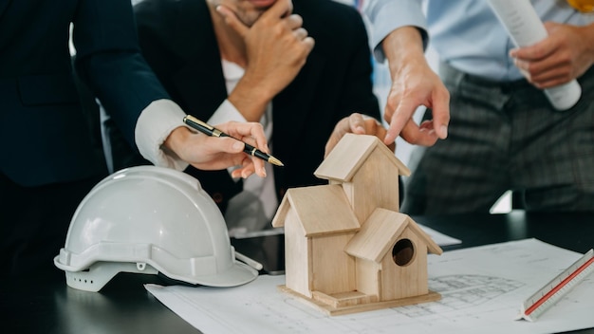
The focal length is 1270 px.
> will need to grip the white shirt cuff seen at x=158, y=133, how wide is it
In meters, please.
0.10 metres
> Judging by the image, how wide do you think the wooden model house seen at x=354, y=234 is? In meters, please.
0.22 metres
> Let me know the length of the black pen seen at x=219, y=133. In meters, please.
0.15 metres
